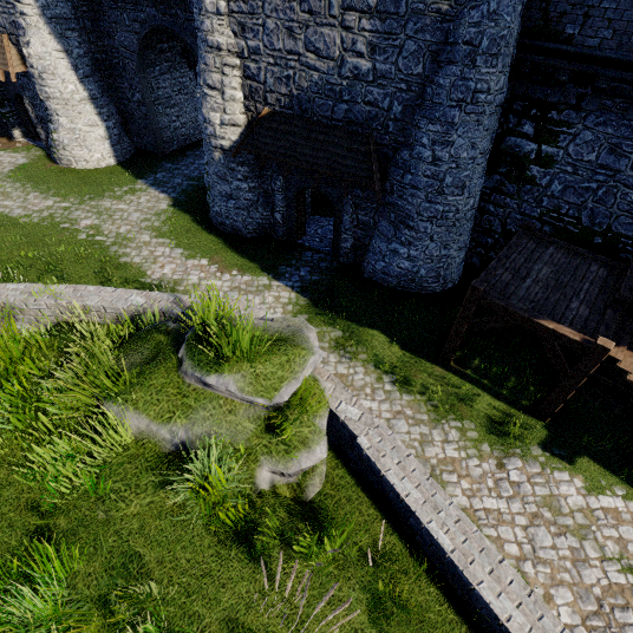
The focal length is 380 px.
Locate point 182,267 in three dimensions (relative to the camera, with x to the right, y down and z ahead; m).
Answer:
(-5.49, -2.01, 15.62)

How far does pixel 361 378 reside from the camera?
11.7 metres

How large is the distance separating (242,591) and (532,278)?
9878 mm

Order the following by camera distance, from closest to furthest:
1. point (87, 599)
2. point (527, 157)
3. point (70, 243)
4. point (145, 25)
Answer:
point (87, 599) < point (527, 157) < point (70, 243) < point (145, 25)

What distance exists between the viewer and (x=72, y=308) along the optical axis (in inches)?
280

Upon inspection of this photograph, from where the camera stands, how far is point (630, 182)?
1068 cm

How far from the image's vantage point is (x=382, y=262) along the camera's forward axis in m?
14.2

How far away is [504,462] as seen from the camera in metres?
9.65

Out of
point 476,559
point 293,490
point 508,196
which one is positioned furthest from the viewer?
point 508,196

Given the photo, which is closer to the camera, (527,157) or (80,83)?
(527,157)

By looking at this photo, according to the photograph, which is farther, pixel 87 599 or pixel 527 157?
pixel 527 157

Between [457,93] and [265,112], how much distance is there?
268 inches

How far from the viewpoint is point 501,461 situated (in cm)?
968

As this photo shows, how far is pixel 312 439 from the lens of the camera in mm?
5092

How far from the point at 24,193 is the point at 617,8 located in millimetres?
24378

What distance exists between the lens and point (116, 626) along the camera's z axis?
3614mm

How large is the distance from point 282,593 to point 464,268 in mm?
13705

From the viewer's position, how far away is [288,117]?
528 inches

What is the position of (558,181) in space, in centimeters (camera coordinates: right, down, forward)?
(763, -426, 1183)

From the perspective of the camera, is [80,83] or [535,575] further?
[80,83]

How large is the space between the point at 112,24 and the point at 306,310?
18122 mm

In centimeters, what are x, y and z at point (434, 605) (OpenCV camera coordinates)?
(135, 332, 430)

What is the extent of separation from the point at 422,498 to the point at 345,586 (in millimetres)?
1350
